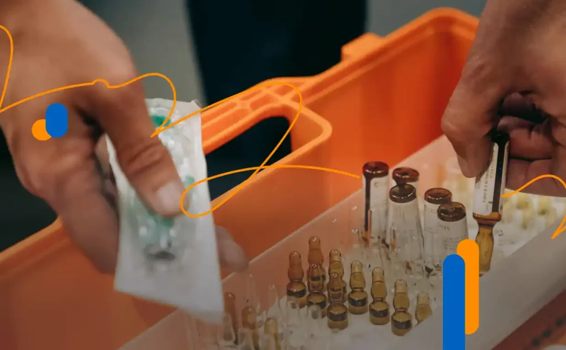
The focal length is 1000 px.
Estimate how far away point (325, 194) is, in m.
0.637
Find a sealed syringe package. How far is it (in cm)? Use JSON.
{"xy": [172, 239], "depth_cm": 48.0}
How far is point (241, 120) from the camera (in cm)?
60.5
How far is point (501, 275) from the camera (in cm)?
55.2
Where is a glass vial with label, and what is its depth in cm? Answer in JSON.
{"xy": [490, 199], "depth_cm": 56.4}
